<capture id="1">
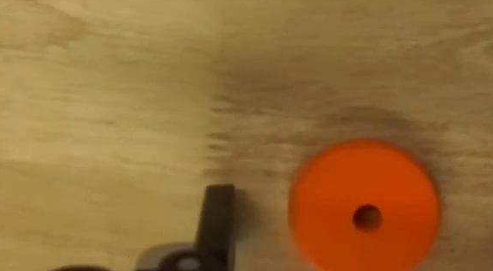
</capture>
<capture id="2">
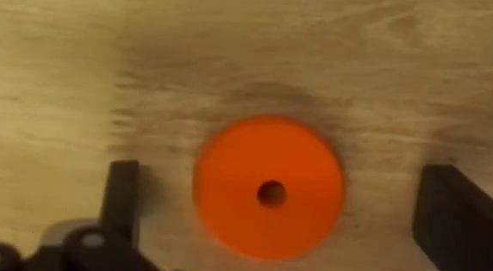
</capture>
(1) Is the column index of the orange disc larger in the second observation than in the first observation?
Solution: No.
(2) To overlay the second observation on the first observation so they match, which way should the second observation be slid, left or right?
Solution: Right.
